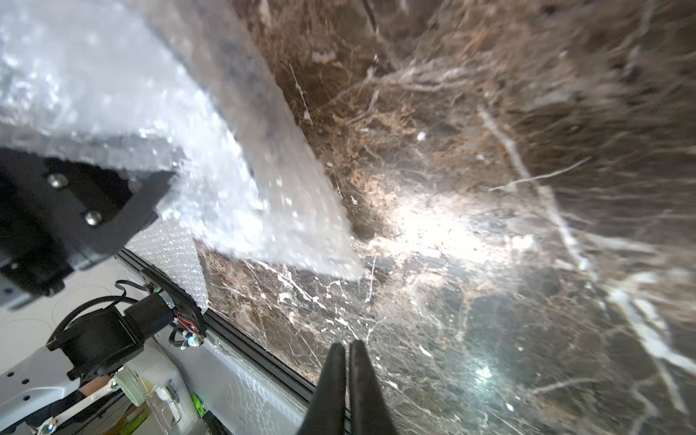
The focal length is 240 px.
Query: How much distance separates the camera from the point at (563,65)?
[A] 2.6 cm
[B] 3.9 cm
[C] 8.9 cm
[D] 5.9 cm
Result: [C] 8.9 cm
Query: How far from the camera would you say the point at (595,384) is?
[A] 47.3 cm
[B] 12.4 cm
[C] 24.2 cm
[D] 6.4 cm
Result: [B] 12.4 cm
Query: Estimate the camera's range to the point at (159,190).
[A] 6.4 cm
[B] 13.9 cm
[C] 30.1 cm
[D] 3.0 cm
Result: [B] 13.9 cm
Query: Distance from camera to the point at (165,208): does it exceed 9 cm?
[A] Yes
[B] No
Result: [A] Yes
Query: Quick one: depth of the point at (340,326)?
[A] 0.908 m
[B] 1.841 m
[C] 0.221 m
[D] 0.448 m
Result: [C] 0.221 m
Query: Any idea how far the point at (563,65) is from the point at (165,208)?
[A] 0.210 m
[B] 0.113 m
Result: [A] 0.210 m
